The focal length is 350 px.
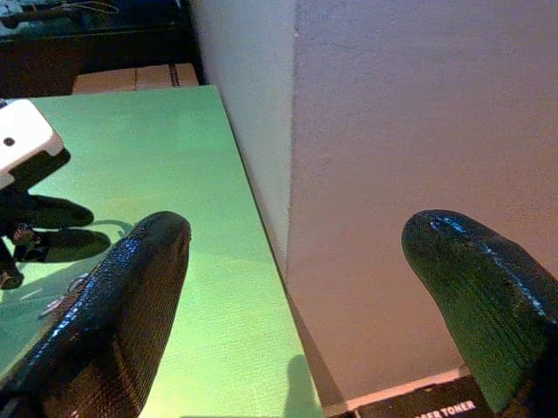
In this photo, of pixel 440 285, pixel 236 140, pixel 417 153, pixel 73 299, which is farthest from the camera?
pixel 236 140

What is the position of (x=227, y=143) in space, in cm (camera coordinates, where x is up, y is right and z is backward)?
(8.8, -6.8, -48.7)

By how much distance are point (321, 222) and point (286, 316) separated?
0.271 feet

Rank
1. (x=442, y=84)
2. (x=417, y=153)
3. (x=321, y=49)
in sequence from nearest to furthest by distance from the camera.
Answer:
1. (x=321, y=49)
2. (x=442, y=84)
3. (x=417, y=153)

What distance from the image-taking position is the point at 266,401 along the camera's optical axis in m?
0.241

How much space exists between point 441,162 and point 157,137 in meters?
0.376

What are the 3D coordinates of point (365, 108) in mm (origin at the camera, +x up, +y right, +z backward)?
(65, 59, -233)

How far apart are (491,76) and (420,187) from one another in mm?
97

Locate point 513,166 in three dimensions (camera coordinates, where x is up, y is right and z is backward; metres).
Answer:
(0.036, 0.210, -0.311)

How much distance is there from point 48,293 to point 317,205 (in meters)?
0.241

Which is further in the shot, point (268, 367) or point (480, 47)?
point (268, 367)

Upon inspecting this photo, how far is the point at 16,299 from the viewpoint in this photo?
0.297 m

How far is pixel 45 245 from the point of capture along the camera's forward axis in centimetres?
25.4

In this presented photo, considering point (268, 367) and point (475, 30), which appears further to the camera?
point (268, 367)

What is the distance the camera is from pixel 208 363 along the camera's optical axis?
260 millimetres

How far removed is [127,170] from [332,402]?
55.0cm

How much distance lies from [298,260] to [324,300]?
0.279 feet

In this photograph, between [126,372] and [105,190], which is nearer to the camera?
[126,372]

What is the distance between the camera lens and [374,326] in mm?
466

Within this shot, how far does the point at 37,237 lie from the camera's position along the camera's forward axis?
0.249 m

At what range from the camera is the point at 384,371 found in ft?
2.020

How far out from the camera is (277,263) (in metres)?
0.350

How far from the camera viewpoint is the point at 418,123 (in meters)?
0.252
